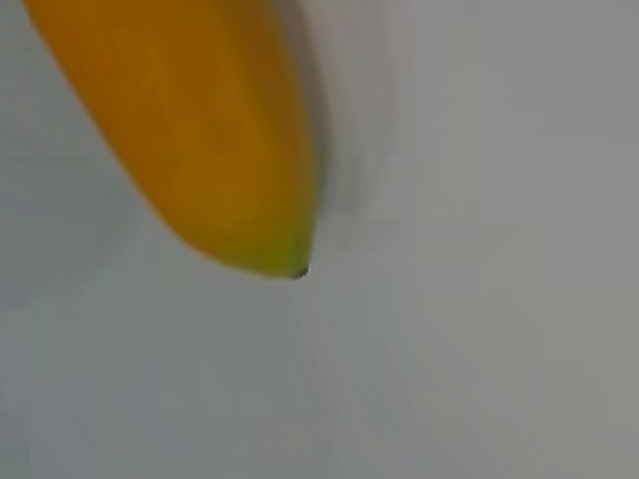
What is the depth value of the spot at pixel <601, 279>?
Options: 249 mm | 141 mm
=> 249 mm
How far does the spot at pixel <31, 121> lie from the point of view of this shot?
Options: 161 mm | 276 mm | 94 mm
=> 276 mm
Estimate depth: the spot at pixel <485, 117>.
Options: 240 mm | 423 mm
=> 240 mm
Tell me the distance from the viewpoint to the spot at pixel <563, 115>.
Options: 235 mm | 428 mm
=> 235 mm
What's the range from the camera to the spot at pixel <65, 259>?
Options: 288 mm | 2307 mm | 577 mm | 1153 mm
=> 288 mm
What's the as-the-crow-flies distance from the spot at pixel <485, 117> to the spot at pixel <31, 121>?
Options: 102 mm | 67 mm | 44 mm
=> 102 mm
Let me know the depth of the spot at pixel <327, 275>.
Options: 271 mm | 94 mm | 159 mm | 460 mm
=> 271 mm
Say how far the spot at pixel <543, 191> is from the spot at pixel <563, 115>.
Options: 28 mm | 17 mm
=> 17 mm
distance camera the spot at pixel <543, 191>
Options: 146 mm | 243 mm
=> 243 mm
